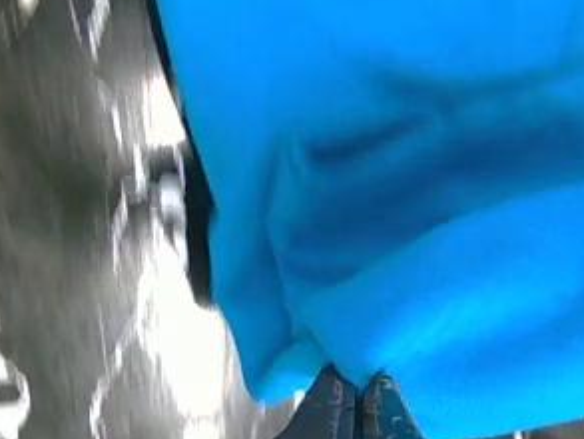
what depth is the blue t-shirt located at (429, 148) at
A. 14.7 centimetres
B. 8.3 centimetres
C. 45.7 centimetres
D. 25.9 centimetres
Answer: D
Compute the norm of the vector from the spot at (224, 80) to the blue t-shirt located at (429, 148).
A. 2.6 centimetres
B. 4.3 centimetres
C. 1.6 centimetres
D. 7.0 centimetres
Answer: D
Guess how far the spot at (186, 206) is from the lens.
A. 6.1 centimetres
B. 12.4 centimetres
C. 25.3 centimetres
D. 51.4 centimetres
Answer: C
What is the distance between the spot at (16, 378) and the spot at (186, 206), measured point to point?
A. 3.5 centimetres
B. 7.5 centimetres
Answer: B
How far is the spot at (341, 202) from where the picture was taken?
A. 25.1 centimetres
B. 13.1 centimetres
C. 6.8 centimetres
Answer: A
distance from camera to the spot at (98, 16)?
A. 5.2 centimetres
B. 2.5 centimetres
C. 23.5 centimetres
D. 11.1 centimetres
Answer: C
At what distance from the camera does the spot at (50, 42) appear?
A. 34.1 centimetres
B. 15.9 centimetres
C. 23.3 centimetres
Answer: C
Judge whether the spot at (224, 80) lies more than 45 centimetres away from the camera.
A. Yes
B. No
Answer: B
